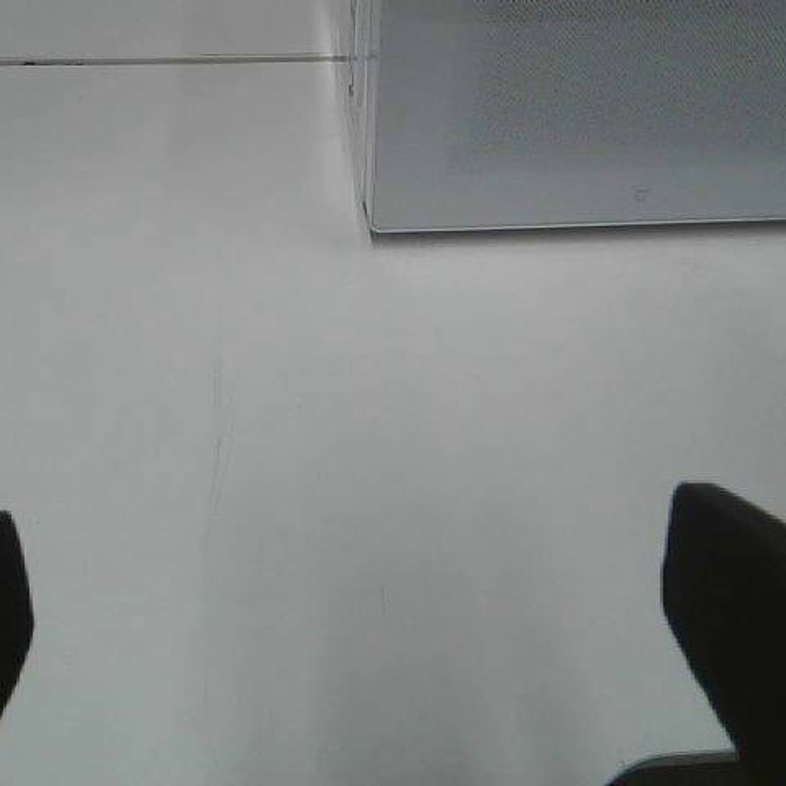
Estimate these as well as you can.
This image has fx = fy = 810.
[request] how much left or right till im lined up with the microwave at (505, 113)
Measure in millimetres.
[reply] right by 93 millimetres
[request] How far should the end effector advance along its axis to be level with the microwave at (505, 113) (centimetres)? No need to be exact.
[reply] approximately 38 centimetres
